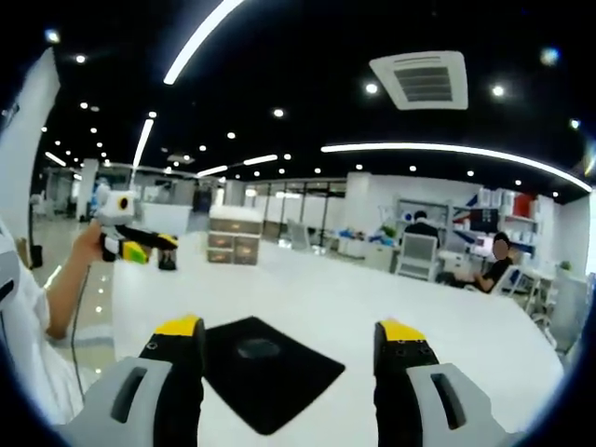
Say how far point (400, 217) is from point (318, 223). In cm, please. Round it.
244 centimetres
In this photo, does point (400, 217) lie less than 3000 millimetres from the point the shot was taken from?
no
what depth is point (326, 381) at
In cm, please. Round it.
24 centimetres
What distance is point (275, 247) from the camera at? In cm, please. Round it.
142 centimetres
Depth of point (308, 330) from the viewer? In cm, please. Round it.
41 centimetres
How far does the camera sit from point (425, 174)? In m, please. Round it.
4.07 metres
